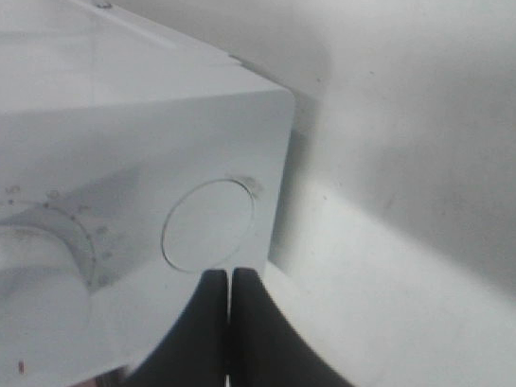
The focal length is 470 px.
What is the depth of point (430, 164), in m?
0.14
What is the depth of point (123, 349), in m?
0.16
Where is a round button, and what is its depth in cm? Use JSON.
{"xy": [207, 224], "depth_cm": 15.5}
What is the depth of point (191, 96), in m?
0.13
